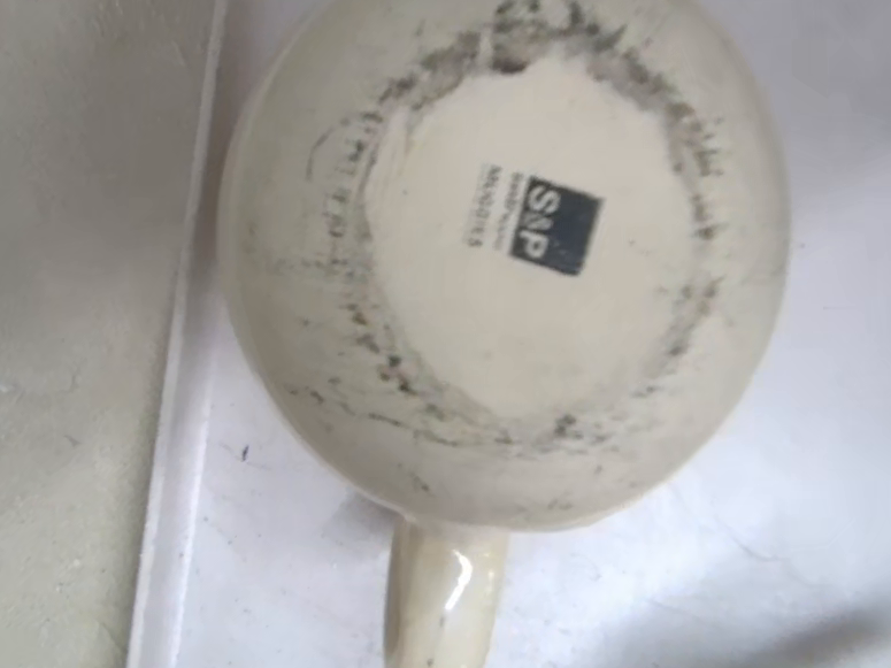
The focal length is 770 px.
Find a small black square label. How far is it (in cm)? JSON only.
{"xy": [560, 228], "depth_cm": 10.6}
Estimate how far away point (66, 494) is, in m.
0.199
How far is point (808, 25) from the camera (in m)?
0.193
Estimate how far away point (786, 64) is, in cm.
19.4
